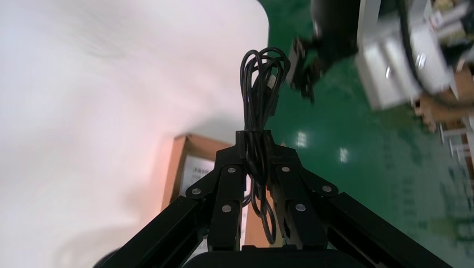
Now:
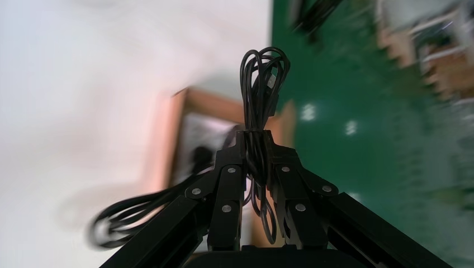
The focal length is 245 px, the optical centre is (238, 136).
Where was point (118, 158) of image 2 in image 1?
[119, 201]
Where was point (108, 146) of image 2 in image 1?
[109, 189]
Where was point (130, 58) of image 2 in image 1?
[135, 105]
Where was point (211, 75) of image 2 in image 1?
[209, 117]
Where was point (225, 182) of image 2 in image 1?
on the gripper
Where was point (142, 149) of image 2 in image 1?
[142, 192]
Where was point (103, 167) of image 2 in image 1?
[104, 210]
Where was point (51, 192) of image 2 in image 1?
[52, 238]
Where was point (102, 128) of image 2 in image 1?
[104, 172]
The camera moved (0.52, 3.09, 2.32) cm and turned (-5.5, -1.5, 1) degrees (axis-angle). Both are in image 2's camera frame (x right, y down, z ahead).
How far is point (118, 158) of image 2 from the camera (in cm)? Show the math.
Match in image 1: (119, 201)
Lens distortion: small
With the camera's turn undone = (119, 201) rotated by (5.5, 1.5, -1) degrees = (130, 178)
Shift in y = 178 - 158 = 20 px
Pixels from centre = 178 - 136 = 42 px
Depth = (focal length * move down - pixels from centre * move ahead) / shift = (245 * 3.09 - 42 * 2.32) / 20 = (757.05 - 97.44) / 20 = 659.61 / 20 = 33.0 cm
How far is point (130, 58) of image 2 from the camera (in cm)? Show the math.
Match in image 1: (135, 105)
Lens distortion: small
With the camera's turn undone = (135, 105) rotated by (5.5, 1.5, -1) degrees = (140, 83)
Shift in y = 83 - 58 = 25 px
Pixels from centre = 83 - 136 = -53 px
Depth = (focal length * move down - pixels from centre * move ahead) / shift = (245 * 3.09 - (-53) * 2.32) / 25 = (757.05 - (-122.96)) / 25 = 880.01 / 25 = 35.2 cm
